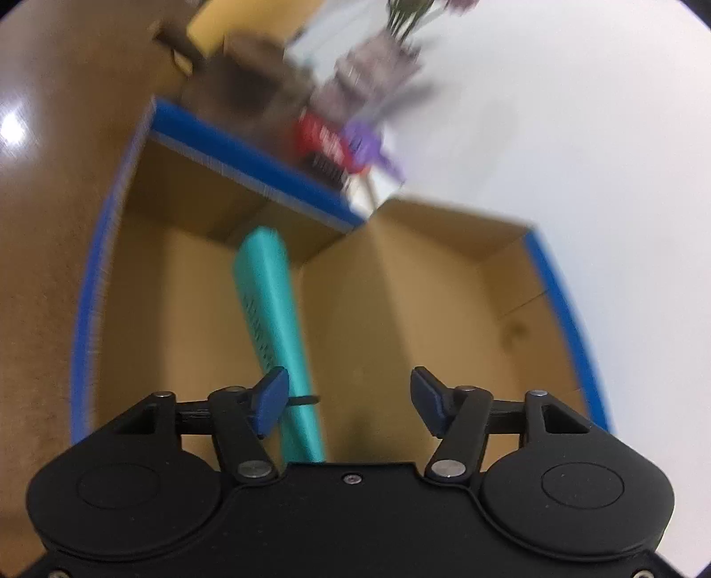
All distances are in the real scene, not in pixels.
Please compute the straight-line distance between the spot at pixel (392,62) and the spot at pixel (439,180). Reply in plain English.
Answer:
I get 28.0 cm.
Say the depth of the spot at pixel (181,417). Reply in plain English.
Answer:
Maybe 7.9 cm.
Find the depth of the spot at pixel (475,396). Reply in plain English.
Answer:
9.0 cm.
